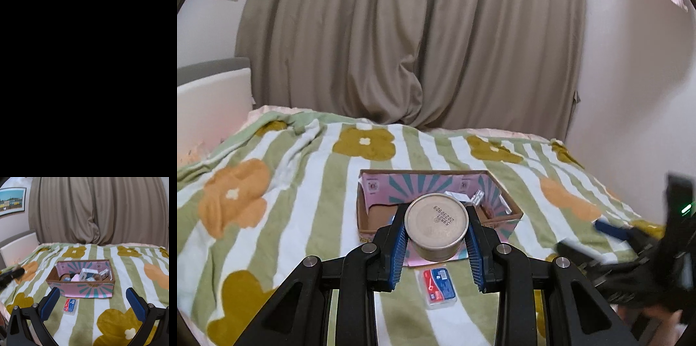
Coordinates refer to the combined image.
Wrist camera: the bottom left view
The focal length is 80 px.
1. Distance, the box at pixel column 87, row 291 to point column 94, row 207 in cm?
93.1
2. Any idea how far the white carton at pixel column 87, row 274 is from point column 118, row 317 in cm?
24.6
3. Could you check which is nearer to the camera, the box at pixel column 87, row 291 or the white carton at pixel column 87, row 274?
box
4. Length of the straight line joining point column 113, row 298 and point column 94, row 286 in cm?
11.6
5. If I'm looking through this camera, how far away is point column 109, row 251 in cm?
76.6
6. quick check: point column 99, row 237 or point column 113, row 298 closer to cam?
point column 113, row 298
7. Which one is farther, camera-wise: point column 94, row 286 or point column 94, row 207?
point column 94, row 207
8. What depth would a depth sensor at the camera report for point column 93, row 323 in cm?
23.1
